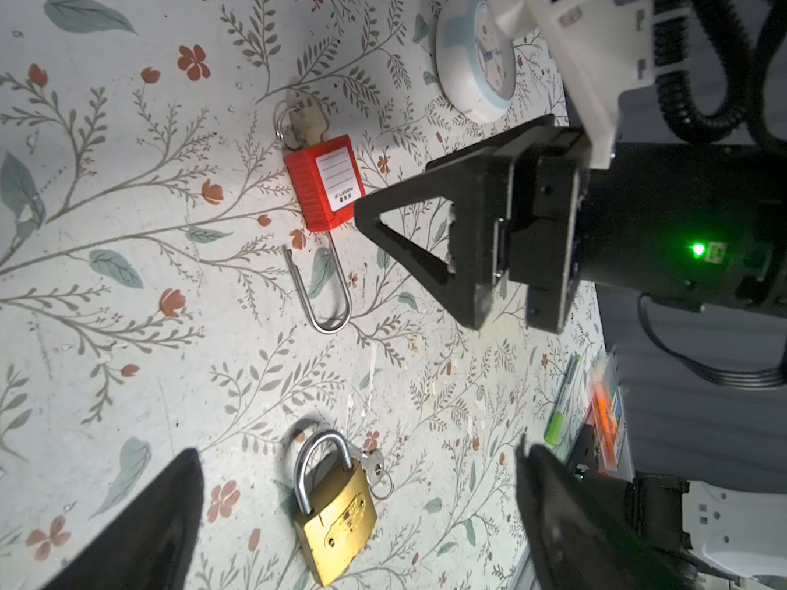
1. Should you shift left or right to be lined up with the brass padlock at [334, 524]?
left
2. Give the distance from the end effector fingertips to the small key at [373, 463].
18.9 centimeters
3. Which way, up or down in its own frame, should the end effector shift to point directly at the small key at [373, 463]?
down
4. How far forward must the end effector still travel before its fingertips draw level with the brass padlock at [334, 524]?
6.7 centimeters
